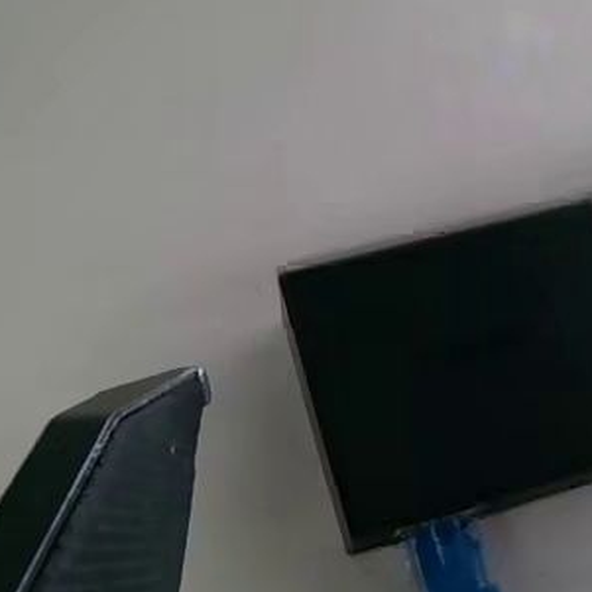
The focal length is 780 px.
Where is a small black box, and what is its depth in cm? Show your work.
Pixel: (480, 364)
Opposite edges: (449, 233), (522, 500)
Size in the image = √((522 − 449)² + (500 − 233)²) = 277 px
Actual size ≈ 4.3 cm
Distance from the camera = focal length × actual size / size in the image = 780 × 4.3 / 277 = 12.1 cm
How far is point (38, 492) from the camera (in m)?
0.07
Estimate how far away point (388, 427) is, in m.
0.11
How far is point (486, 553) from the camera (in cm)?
12.1
